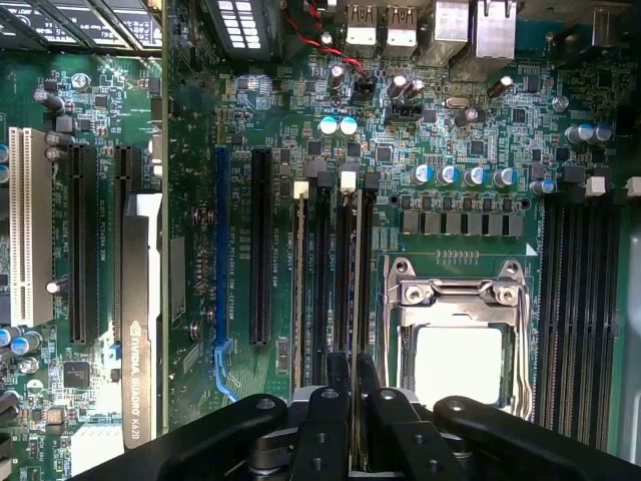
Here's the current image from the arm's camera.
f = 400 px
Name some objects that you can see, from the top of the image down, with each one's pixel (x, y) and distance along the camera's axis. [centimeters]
- cylindrical capacitor: [337, 73]; 17.5 cm
- cylindrical capacitor: [398, 84]; 17.6 cm
- cylindrical capacitor: [502, 85]; 18.1 cm
- cylindrical capacitor: [415, 87]; 17.7 cm
- cylindrical capacitor: [43, 97]; 16.7 cm
- cylindrical capacitor: [469, 115]; 18.0 cm
- cylindrical capacitor: [328, 127]; 18.0 cm
- cylindrical capacitor: [583, 132]; 18.7 cm
- cylindrical capacitor: [602, 132]; 18.8 cm
- cylindrical capacitor: [52, 138]; 16.9 cm
- black expansion slot: [261, 158]; 17.9 cm
- black expansion slot: [127, 158]; 17.4 cm
- cylindrical capacitor: [421, 174]; 18.3 cm
- cylindrical capacitor: [447, 175]; 18.4 cm
- cylindrical capacitor: [474, 176]; 18.5 cm
- cylindrical capacitor: [504, 177]; 18.5 cm
- cylindrical capacitor: [544, 186]; 18.7 cm
- black expansion slot: [82, 214]; 17.5 cm
- cylindrical capacitor: [29, 342]; 17.6 cm

